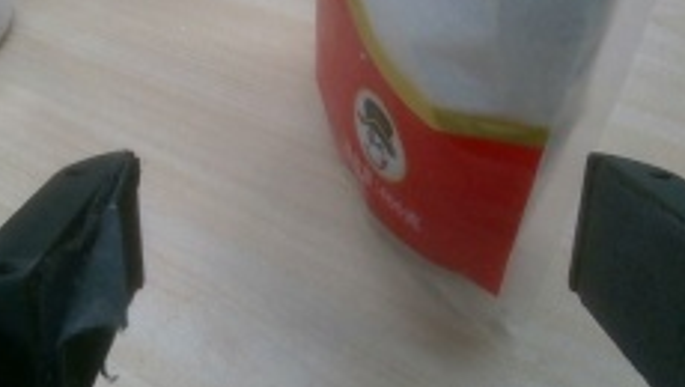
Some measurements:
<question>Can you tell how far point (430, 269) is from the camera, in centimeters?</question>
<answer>17 cm</answer>
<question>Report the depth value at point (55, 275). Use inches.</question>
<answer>3 in</answer>
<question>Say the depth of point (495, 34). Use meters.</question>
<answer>0.11 m</answer>
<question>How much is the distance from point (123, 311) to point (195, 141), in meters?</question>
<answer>0.12 m</answer>
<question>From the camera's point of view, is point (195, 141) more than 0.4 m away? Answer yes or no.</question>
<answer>no</answer>
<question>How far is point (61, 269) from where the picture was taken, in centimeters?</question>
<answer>7 cm</answer>
